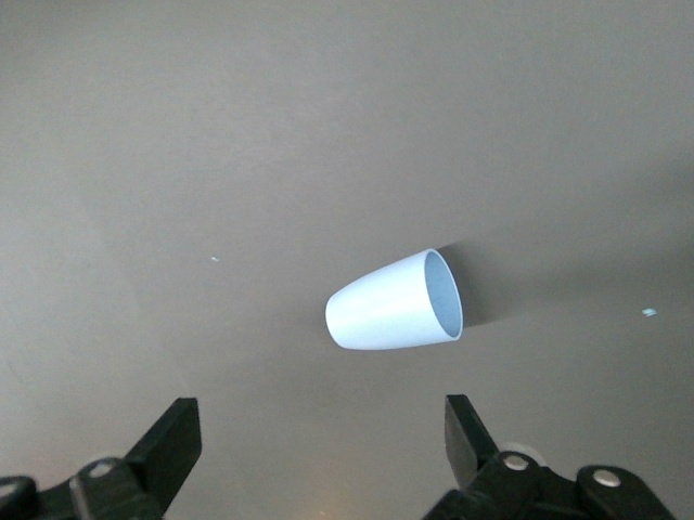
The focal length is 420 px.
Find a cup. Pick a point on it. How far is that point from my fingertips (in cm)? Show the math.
Where the fingertips would meet: pixel (324, 423), depth ≈ 16.4 cm
Cup: pixel (403, 306), depth ≈ 32.7 cm
Ahead = object depth - fingertip depth = 32.7 - 16.4 = 16.3 cm
Right of the fingertips ≈ 5.2 cm
Down from the fingertips ≈ -3.0 cm
Distance = sqrt(ahead^2 + right^2 + down^2) = sqrt(16.3^2 + 5.2^2 + (-3.0)^2) = 17.4 cm
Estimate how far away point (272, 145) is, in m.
0.398
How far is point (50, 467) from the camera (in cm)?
69.7
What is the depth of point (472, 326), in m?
0.393
